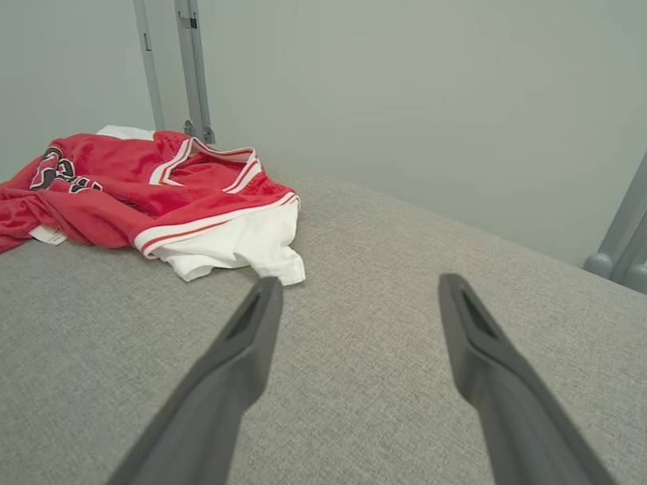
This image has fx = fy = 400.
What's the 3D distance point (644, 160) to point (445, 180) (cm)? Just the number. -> 28.9
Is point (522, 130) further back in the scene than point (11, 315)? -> Yep.
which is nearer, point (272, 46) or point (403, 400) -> point (403, 400)
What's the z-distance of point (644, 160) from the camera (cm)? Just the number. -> 52.9
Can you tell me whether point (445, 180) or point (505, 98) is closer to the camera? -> point (505, 98)
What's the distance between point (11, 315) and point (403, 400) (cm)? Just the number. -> 27.6
